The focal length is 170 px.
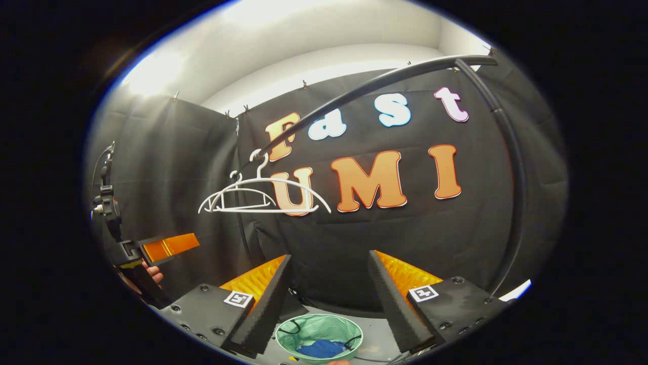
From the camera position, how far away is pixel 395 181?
0.790 meters

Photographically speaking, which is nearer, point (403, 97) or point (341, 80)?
point (403, 97)

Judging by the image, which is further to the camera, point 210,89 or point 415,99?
point 210,89

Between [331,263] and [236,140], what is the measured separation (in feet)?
4.515

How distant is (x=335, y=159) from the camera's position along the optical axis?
92.6cm

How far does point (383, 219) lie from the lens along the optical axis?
2.655ft

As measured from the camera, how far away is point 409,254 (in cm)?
74.2

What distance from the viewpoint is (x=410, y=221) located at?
0.751 metres

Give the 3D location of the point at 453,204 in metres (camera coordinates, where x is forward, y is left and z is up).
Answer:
(0.655, -0.673, -0.104)

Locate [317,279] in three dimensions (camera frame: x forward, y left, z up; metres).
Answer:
(1.090, 0.059, -0.828)

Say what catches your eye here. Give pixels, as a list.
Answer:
- blue garment [321,349]

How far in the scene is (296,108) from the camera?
1.073 metres

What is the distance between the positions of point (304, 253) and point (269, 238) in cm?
32.7

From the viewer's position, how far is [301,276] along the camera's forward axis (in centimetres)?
114.8

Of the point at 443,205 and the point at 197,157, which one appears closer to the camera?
the point at 443,205

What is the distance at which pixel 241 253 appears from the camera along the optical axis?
1.028m

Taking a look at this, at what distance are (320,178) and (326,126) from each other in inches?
14.80

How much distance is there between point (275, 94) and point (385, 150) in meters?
1.155
